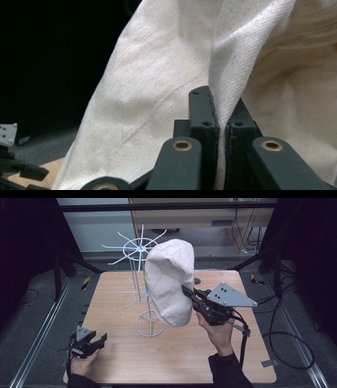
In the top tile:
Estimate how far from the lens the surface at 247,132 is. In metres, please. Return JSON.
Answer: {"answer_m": 0.078}
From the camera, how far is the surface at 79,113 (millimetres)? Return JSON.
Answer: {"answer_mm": 1603}
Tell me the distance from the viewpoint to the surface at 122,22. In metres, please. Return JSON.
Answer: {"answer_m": 1.475}
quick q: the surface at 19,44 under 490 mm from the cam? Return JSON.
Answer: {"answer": false}
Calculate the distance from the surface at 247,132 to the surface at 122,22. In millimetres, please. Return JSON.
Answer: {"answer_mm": 1495}
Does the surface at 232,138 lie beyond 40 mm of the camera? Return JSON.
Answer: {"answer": true}
